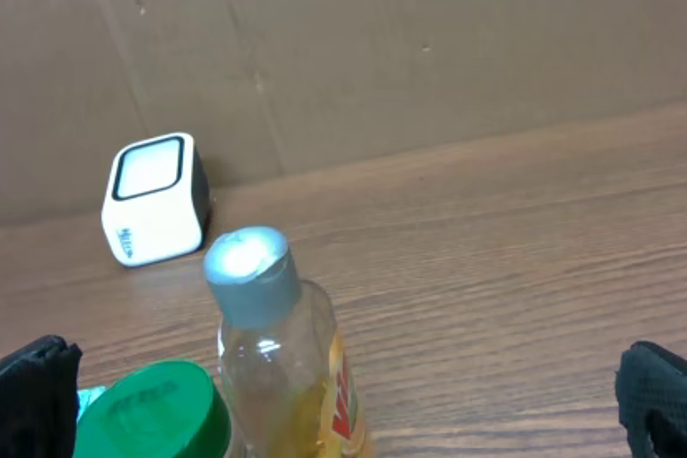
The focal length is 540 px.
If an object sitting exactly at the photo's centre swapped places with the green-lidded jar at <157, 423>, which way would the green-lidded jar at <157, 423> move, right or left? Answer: right
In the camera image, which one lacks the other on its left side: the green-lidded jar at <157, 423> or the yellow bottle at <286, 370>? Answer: the green-lidded jar
